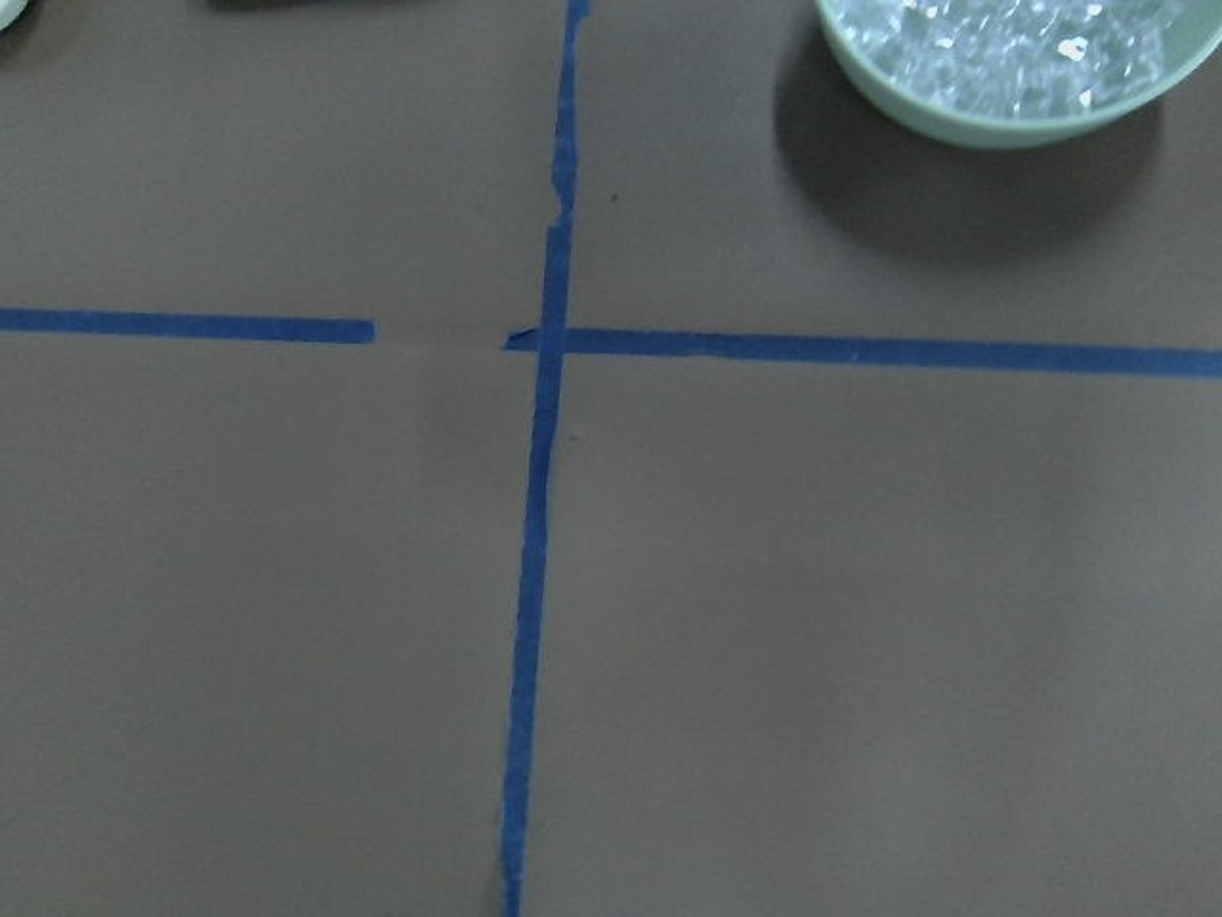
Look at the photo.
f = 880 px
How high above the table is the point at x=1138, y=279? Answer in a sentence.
Measured up from the table, the point at x=1138, y=279 is at 0.0 inches.
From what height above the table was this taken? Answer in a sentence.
The lens's height over the table is 12.9 inches.
